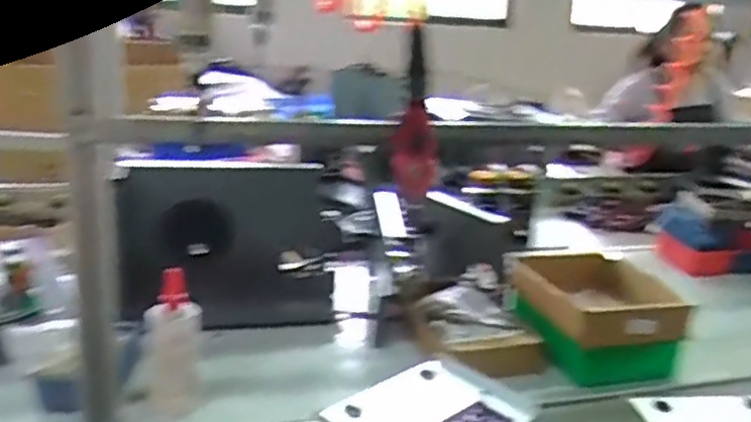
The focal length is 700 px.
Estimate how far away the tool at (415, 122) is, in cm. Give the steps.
Edges: (416, 24), (415, 201)
True size across the view ≈ 18.0 cm
Size in pixels = √((416 − 415)² + (201 − 24)²) = 177 px
Distance from the camera = focal length × true size ÷ size in pixels = 700 × 18.0 ÷ 177 = 71.2 cm
